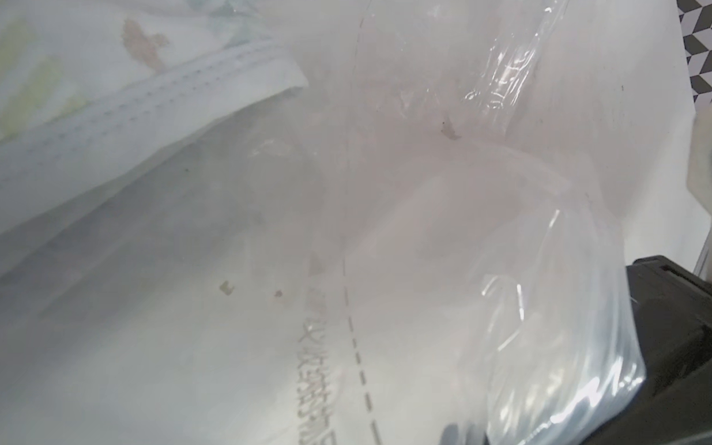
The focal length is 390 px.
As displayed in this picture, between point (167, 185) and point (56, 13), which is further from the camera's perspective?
point (167, 185)

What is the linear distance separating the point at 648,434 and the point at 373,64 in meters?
0.167

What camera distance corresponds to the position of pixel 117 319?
13.3 cm

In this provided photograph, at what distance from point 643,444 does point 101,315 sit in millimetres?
154

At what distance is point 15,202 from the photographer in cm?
11.5

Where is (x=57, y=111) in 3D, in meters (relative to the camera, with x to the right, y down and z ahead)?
(-0.075, -0.027, 0.116)

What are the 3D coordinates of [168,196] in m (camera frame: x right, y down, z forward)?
(-0.058, -0.008, 0.138)

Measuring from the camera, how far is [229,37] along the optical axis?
14.0 centimetres

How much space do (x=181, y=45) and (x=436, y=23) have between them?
12.7 cm

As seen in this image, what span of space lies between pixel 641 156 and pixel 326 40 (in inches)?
14.13

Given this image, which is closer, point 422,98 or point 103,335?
point 103,335

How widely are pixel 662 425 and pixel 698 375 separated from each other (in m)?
0.019

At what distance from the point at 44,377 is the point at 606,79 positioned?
0.397 meters

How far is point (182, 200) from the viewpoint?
140 mm

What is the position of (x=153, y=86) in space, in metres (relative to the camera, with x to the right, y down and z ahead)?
(-0.058, -0.038, 0.127)

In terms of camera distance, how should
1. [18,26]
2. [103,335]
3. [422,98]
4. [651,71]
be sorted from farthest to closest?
[651,71] → [422,98] → [103,335] → [18,26]

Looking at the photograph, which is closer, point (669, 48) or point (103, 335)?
point (103, 335)

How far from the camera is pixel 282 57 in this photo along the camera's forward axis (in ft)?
0.497

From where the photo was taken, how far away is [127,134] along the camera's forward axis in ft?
0.409

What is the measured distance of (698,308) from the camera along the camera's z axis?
11.0cm

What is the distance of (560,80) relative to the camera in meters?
0.268

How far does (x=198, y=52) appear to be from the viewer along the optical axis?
0.438 feet

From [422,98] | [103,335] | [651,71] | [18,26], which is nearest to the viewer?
[18,26]
